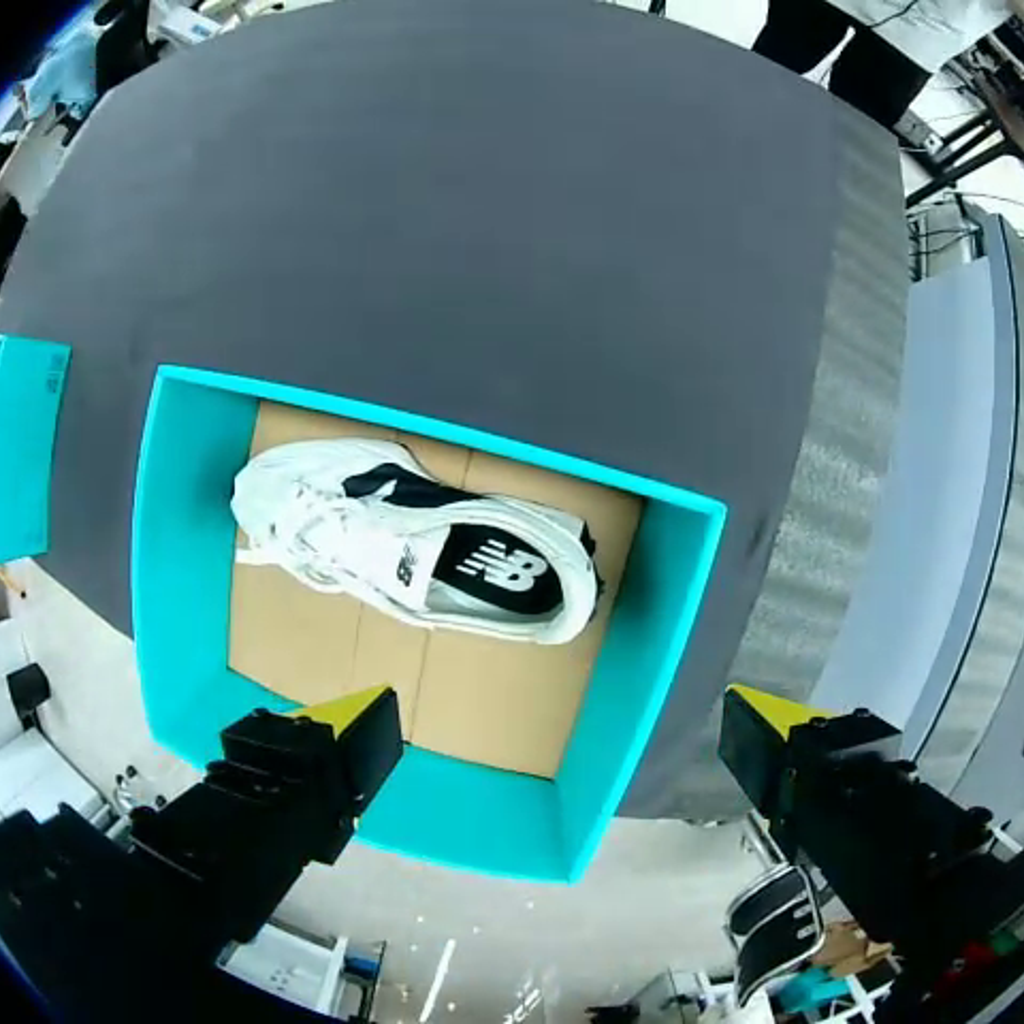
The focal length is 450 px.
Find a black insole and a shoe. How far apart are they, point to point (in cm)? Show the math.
Black insole: at (485, 564), depth ~ 31.3 cm
Shoe: at (346, 513), depth ~ 25.5 cm
Gap across the image ~ 8.6 cm
Depth gap = 31.3 - 25.5 = 5.8 cm
Straight-line distance = sqrt(gap across the image**2 + depth gap**2) = sqrt(8.6**2 + 5.8**2) = 10.4 cm
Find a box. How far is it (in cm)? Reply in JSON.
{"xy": [455, 811], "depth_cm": 31.0}
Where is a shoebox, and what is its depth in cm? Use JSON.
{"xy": [528, 737], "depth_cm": 38.4}
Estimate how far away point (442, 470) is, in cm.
34.9
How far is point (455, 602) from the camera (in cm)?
30.6
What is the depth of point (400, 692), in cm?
37.0
